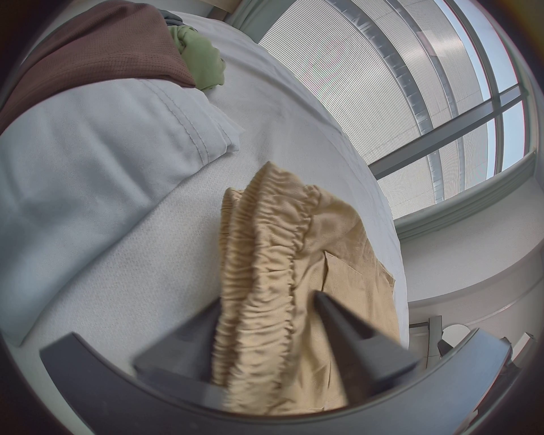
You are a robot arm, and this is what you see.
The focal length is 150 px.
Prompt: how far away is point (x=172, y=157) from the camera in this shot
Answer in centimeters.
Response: 7.3

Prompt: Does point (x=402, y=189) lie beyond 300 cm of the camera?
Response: No

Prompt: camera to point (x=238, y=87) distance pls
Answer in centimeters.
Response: 17.8

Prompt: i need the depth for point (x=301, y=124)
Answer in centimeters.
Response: 27.3

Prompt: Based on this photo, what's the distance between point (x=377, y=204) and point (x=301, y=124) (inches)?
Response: 21.9

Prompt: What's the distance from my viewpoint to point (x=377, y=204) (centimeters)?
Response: 59.6

